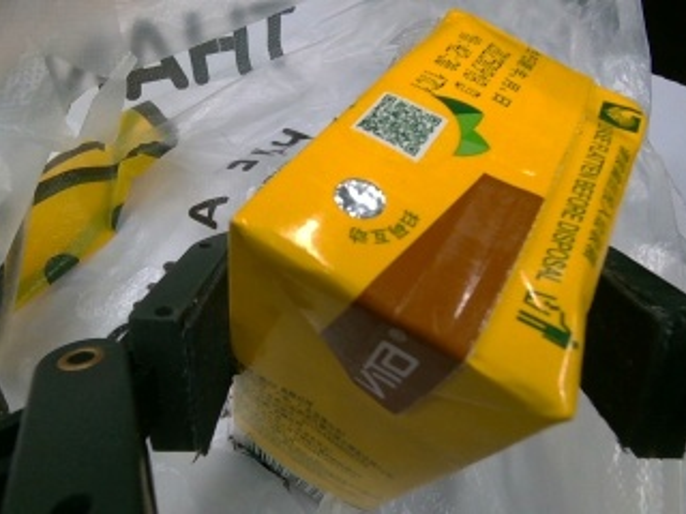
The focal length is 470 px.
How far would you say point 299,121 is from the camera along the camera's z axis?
0.666ft

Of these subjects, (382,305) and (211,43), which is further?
(211,43)

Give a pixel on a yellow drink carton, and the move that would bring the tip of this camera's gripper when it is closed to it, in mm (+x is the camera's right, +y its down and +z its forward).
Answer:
[410,266], offset (-5, -7, -69)

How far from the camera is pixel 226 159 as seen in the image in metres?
0.18

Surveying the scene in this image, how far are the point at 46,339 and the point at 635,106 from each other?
0.16 metres

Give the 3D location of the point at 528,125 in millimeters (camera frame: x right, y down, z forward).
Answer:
(26, -19, 65)

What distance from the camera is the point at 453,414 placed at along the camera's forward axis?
1.93 inches

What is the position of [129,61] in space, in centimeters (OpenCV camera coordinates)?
(-7.9, -7.2, 17.2)

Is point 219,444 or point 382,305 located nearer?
point 382,305

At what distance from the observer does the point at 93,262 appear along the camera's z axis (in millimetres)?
159

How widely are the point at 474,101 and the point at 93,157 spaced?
0.486 ft

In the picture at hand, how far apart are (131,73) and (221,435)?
0.445 feet

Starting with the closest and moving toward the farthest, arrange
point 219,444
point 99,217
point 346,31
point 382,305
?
point 382,305, point 219,444, point 99,217, point 346,31

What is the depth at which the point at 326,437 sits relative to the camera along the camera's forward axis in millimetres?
76

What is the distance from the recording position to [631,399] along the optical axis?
70 mm

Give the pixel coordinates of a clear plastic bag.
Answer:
[161,129]

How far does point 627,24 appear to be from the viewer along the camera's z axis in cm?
18.8

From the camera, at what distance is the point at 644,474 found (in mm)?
151
